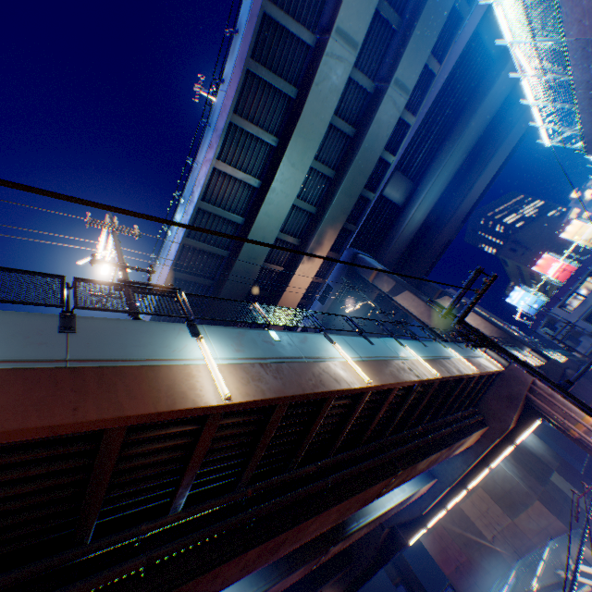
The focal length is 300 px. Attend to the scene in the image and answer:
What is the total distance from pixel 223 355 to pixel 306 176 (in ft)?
58.2

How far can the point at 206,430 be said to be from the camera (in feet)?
19.6

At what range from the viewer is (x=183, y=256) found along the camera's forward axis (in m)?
20.4

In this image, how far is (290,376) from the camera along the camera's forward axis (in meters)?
7.66

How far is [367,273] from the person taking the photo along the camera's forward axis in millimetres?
28062

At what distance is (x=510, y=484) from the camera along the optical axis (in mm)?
25938

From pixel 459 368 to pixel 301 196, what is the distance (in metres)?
15.4

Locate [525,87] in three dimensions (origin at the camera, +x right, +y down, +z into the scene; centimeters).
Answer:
(1060, -962, 1365)

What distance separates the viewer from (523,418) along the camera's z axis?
749 inches

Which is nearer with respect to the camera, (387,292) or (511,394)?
(511,394)

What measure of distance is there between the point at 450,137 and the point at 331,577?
38878 millimetres

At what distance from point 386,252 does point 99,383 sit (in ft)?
98.3

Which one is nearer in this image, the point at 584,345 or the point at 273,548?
the point at 273,548

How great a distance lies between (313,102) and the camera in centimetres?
1723

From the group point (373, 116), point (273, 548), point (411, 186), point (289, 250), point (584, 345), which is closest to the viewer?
point (289, 250)

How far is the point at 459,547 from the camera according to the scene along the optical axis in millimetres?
28094

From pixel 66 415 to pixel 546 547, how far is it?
3335 cm

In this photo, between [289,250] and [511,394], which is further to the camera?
[511,394]

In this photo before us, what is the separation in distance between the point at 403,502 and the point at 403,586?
89.8 ft

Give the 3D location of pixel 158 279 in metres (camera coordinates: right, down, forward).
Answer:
(-9.86, -1.16, 21.25)

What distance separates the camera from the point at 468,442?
19188mm

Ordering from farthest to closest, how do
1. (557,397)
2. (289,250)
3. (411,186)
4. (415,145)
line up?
(411,186) > (415,145) > (557,397) > (289,250)

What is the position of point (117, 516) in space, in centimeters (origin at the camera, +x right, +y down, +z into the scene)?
(-381, 472, 634)
